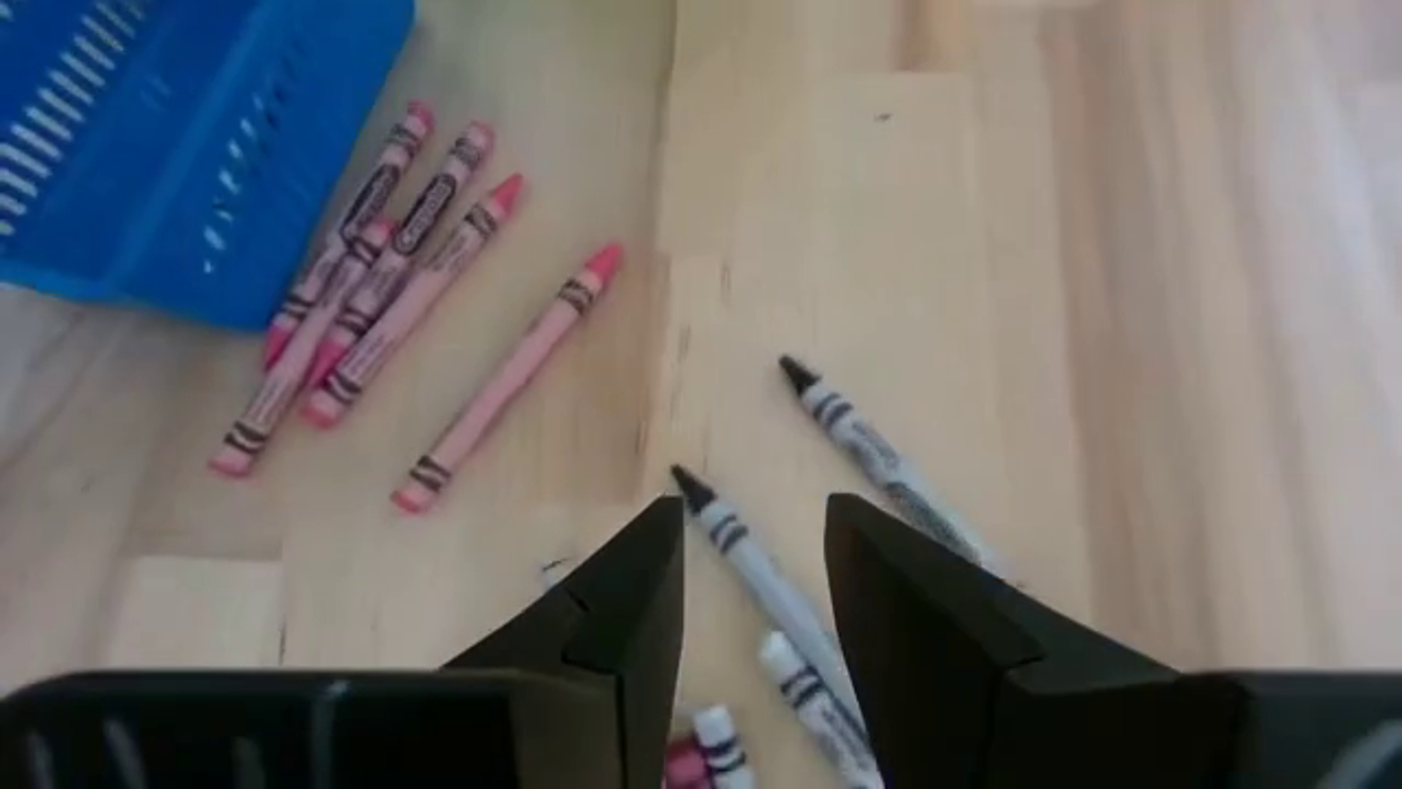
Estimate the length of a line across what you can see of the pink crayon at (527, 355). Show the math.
True size ≈ 9.0 cm
Opposite edges: (403, 509), (616, 245)
Size in the image = √((616 - 403)² + (509 - 245)²) = 339 px
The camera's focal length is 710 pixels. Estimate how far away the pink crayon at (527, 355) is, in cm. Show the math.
Distance from the camera = focal length × true size / size in the image = 710 × 9.0 / 339 = 18.8 cm
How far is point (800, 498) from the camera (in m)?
0.178
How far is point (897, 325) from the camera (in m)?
0.190
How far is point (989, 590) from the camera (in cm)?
7.2
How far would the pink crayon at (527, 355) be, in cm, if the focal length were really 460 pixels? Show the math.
Distance from the camera = focal length × true size / size in the image = 460 × 9.0 / 339 = 12.2 cm
